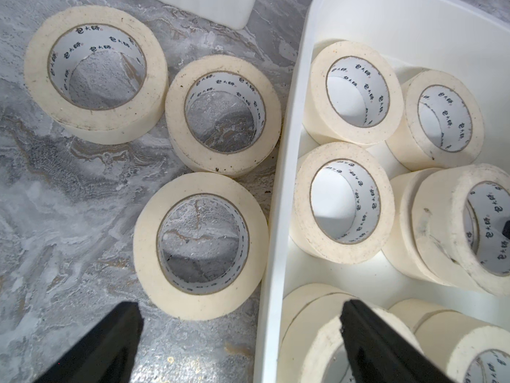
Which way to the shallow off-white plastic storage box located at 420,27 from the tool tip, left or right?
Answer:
That's right.
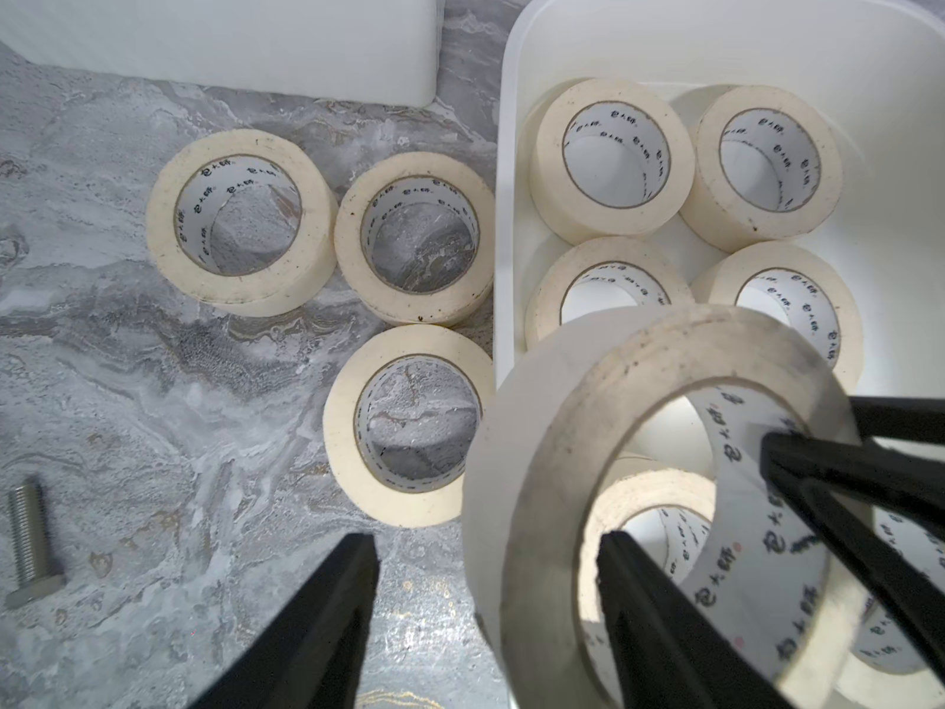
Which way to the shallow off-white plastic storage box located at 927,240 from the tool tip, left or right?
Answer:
That's right.
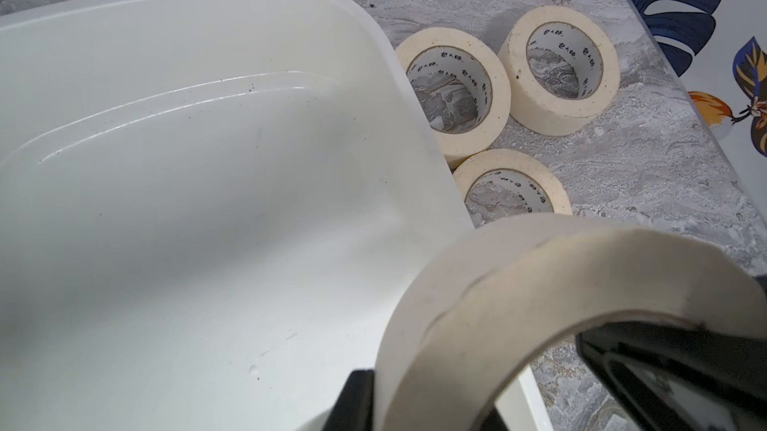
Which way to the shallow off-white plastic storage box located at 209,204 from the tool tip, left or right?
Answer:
That's left.
